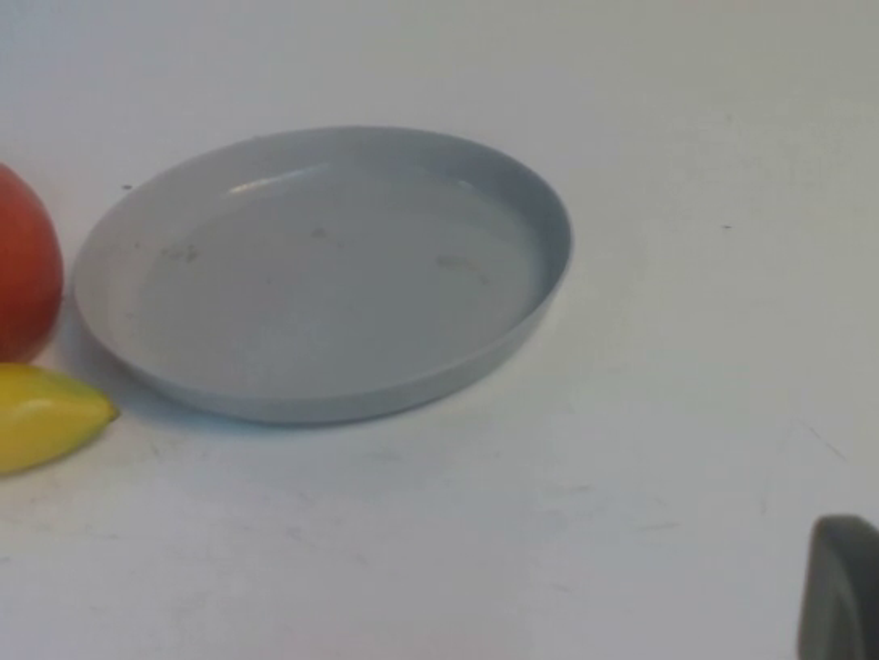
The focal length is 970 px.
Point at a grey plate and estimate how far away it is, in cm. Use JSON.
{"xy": [322, 274], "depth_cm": 38.1}
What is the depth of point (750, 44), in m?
0.546
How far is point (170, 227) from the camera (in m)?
0.401
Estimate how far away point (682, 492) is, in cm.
29.8
